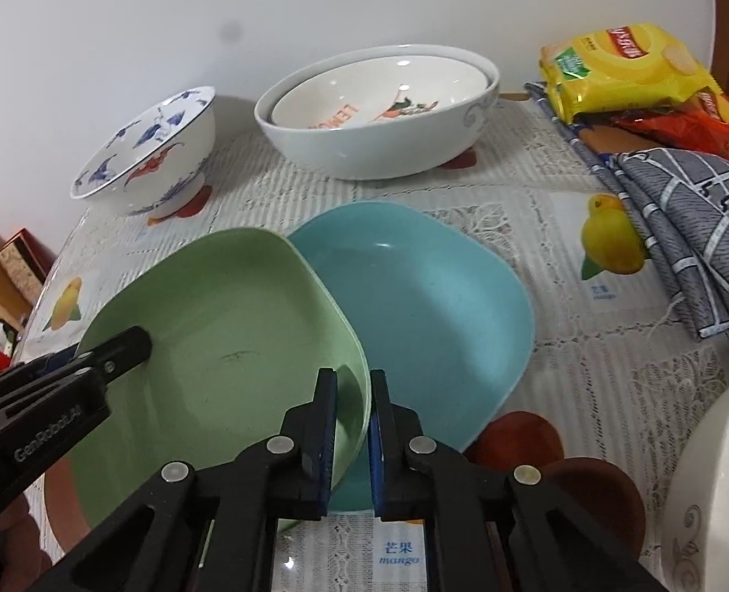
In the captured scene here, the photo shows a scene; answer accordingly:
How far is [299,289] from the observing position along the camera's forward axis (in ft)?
0.467

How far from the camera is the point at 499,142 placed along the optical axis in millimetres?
254

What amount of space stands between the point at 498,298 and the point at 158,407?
0.173 m

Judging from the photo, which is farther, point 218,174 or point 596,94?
point 218,174

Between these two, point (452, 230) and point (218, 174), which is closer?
point (452, 230)

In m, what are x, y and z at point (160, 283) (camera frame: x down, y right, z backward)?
(-0.006, -0.106, -0.155)

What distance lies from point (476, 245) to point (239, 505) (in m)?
0.144

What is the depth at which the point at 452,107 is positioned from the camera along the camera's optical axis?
0.169 m

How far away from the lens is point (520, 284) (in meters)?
0.138

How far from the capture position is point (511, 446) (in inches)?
5.13

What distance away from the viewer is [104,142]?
1.099ft

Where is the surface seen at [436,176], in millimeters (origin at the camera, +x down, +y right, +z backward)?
(-88, 54, -236)

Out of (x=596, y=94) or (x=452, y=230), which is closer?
(x=452, y=230)

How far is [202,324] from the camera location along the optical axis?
0.519 feet

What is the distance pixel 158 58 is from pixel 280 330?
0.371 m

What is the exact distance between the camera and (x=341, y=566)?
113mm

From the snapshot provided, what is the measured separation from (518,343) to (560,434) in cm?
5.1

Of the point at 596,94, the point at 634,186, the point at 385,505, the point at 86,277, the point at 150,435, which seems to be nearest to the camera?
the point at 385,505

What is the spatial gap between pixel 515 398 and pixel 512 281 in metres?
0.054

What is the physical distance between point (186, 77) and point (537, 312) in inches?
16.35

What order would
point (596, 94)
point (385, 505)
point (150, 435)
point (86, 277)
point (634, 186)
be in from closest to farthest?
point (385, 505) → point (150, 435) → point (634, 186) → point (596, 94) → point (86, 277)

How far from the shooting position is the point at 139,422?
134 millimetres

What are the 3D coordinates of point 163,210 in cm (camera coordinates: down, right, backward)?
(-8.5, -19.8, -28.6)
